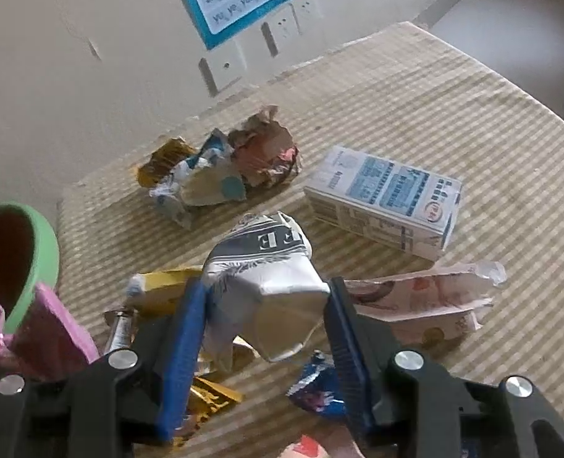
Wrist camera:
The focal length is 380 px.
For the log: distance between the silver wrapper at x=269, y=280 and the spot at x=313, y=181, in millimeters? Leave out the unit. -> 186
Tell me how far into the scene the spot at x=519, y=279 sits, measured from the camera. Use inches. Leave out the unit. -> 9.3
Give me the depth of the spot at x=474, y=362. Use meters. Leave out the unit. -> 0.217
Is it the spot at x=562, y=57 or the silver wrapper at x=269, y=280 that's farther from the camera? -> spot at x=562, y=57
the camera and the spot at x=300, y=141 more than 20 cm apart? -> yes
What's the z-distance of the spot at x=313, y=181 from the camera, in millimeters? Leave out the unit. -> 290
